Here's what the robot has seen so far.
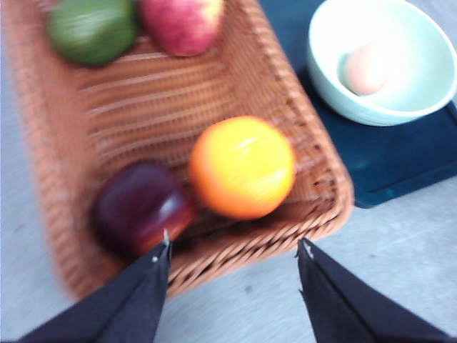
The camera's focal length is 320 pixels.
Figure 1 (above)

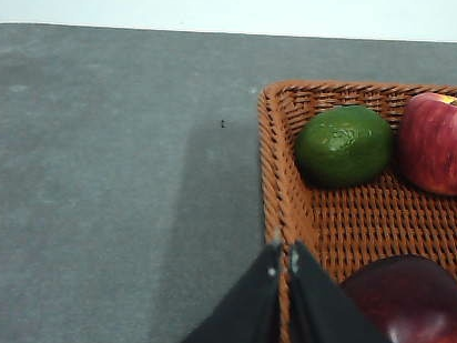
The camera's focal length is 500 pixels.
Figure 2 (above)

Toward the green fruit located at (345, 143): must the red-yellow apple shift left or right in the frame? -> left
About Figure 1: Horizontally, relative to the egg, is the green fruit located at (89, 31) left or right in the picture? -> left
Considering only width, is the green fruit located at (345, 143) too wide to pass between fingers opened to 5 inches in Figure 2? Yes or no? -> No.
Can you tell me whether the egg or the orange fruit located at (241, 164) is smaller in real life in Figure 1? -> egg
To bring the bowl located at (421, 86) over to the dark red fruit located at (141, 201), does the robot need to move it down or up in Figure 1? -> down
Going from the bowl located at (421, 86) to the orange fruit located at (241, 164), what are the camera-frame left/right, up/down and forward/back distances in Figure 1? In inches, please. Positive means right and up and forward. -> [-7.0, -3.1, -4.0]
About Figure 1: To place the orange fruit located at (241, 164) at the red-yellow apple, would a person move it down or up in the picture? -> up
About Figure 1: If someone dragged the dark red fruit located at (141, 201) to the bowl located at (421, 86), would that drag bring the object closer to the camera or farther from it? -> farther
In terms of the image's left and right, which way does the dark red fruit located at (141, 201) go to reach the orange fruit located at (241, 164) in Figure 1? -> right
